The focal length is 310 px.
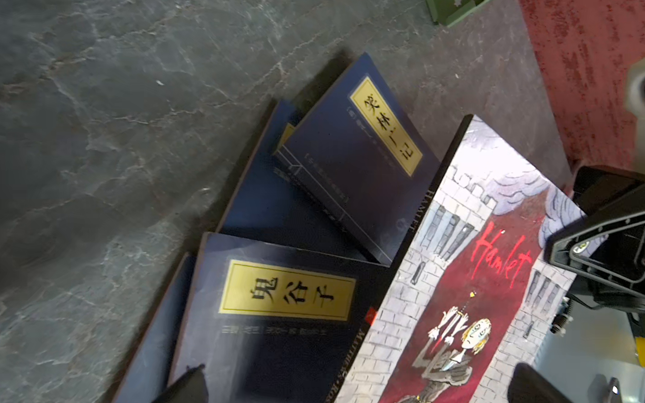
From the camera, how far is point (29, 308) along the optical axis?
0.17m

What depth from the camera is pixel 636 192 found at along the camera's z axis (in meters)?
0.17

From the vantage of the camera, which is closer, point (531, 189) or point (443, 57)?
point (531, 189)

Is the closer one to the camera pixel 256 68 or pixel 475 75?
pixel 256 68

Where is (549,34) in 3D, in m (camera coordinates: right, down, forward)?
(0.444, -0.306, 0.555)

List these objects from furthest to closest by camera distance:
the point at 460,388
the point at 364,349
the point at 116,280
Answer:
the point at 116,280 → the point at 460,388 → the point at 364,349

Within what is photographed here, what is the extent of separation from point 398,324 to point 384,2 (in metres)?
0.32

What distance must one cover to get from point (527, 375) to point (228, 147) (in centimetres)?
21.1

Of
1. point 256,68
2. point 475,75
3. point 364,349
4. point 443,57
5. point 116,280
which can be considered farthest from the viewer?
point 475,75

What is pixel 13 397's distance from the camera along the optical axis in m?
0.17

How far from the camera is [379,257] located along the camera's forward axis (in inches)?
10.16

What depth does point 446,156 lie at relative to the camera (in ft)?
0.46

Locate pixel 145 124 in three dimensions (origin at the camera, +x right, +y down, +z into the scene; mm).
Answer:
(-108, -45, 207)

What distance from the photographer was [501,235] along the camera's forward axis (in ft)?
0.50

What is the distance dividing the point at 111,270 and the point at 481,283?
208mm

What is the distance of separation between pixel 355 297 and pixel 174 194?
0.458 feet

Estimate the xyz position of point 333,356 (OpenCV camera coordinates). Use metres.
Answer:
(0.009, 0.105, 0.221)

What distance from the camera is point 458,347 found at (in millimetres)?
162

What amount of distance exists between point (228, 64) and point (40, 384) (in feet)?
0.67

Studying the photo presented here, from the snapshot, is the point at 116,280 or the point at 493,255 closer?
the point at 493,255

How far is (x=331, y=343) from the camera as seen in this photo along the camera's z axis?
0.22m

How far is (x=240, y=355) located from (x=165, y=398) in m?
0.12

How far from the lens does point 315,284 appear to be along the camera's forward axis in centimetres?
21.4
